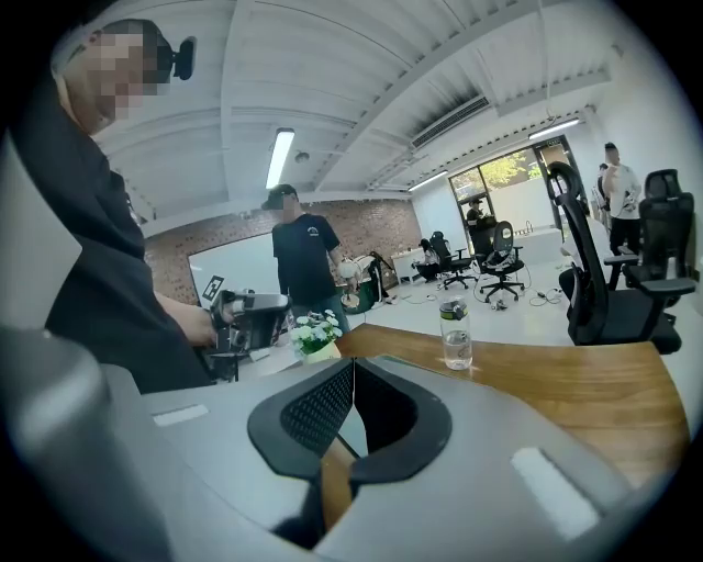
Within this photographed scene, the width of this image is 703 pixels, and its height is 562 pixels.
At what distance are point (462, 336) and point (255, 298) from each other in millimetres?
425

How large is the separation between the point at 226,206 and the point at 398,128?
3282 mm

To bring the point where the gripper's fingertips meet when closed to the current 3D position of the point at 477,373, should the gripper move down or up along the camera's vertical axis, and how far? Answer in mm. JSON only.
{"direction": "down", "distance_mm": 168}

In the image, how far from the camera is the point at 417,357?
0.436 m

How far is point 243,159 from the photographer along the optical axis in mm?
1828

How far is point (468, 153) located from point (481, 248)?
11.108 feet

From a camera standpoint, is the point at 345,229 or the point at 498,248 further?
the point at 345,229

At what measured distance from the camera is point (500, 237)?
1.916m

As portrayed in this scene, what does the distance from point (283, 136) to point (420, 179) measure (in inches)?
185.30

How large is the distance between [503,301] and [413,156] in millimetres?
2916

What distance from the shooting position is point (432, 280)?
148.71 inches

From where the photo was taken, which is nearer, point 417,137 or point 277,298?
point 277,298

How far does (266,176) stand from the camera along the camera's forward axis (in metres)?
2.443

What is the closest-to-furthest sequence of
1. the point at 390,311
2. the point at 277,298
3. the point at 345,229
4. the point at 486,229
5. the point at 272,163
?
the point at 277,298 < the point at 272,163 < the point at 486,229 < the point at 390,311 < the point at 345,229

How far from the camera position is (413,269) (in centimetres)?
421.0

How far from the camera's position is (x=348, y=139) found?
212.2 centimetres

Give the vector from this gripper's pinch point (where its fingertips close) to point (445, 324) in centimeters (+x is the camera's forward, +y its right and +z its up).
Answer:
(22.8, 21.2, -5.2)

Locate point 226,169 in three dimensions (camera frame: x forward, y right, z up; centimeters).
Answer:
(169.0, -172.0, 146.8)

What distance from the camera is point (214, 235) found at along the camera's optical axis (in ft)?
7.602

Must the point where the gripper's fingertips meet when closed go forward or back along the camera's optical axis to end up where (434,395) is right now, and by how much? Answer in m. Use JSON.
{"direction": "back", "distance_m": 0.054}

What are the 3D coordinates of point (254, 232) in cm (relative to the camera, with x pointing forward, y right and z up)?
(270.1, -180.1, 82.4)

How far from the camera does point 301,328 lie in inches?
17.54

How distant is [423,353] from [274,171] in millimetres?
2566

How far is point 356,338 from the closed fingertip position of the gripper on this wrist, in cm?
59.9

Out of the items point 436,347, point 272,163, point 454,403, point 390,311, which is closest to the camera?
point 454,403

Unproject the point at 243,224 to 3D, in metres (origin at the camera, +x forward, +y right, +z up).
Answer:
(2.596, -1.983, 0.955)

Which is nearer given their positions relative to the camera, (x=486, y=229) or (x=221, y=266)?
(x=221, y=266)
